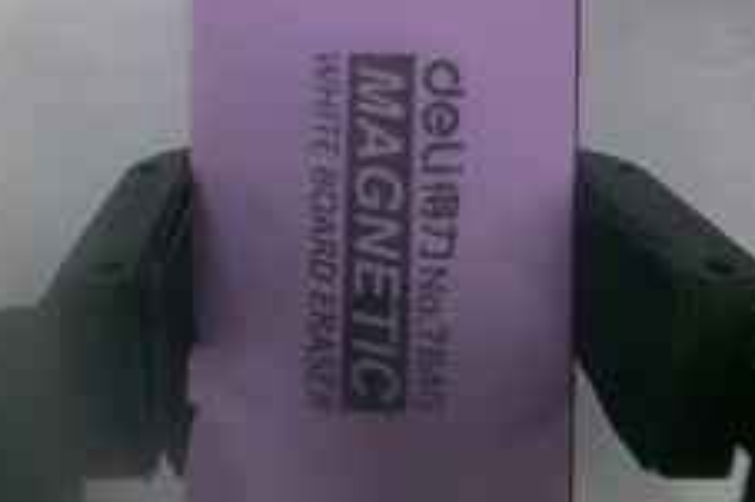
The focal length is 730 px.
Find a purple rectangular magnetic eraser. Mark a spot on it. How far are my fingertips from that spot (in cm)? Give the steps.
Where the fingertips would meet: pixel (368, 197), depth ~ 11.2 cm
Purple rectangular magnetic eraser: pixel (384, 114), depth ~ 8.6 cm
Ahead = object depth - fingertip depth = 8.6 - 11.2 = -2.6 cm
Right of the fingertips ~ 0.0 cm
Down from the fingertips ~ -1.1 cm
Total distance = sqrt(ahead**2 + right**2 + down**2) = sqrt((-2.6)**2 + 0.0**2 + (-1.1)**2) = 2.8 cm
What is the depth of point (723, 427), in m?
0.071
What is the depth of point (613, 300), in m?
0.080
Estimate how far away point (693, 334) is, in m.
0.069
